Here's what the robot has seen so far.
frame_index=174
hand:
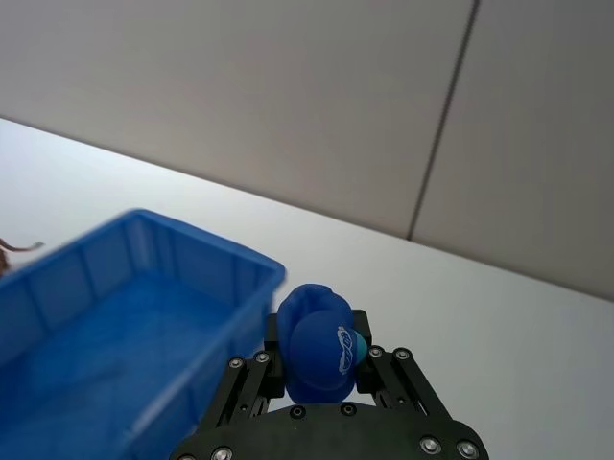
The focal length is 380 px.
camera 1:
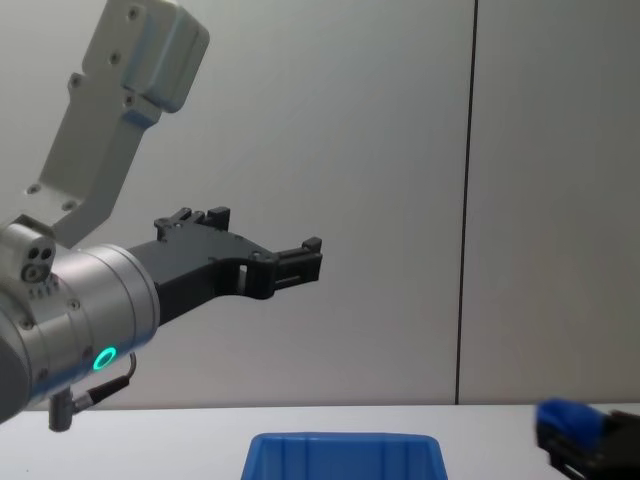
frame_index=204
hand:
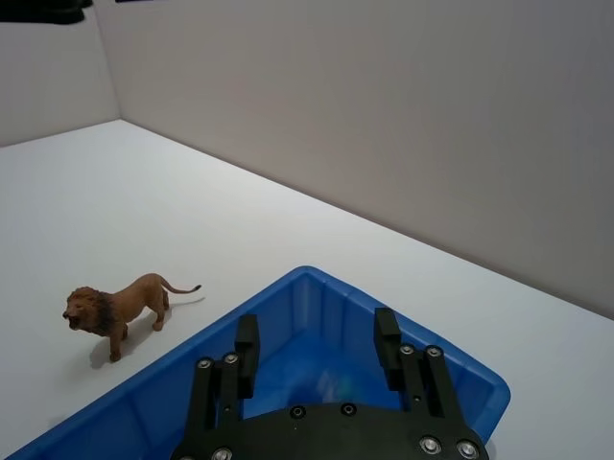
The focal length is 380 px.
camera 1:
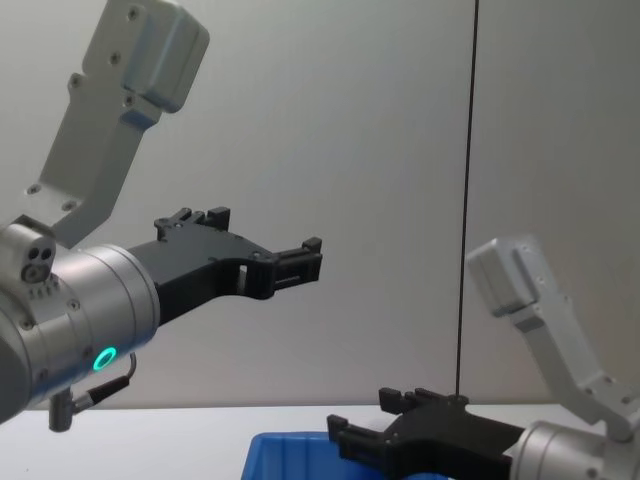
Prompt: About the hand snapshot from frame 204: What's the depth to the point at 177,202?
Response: The point at 177,202 sits about 21.7 inches away.

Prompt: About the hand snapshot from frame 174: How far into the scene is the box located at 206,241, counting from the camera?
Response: I'd say 13.6 inches.

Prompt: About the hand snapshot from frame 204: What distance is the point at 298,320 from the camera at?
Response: Looks like 13.4 inches.

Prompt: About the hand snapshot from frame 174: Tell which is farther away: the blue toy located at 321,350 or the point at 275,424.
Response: The blue toy located at 321,350, I'd say.

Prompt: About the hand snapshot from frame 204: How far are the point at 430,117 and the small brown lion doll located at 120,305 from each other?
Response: About 14.2 inches.

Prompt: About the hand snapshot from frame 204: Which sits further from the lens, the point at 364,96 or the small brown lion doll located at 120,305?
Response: The point at 364,96, it's more distant.

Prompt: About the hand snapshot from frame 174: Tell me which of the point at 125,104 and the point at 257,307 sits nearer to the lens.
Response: It's the point at 257,307.

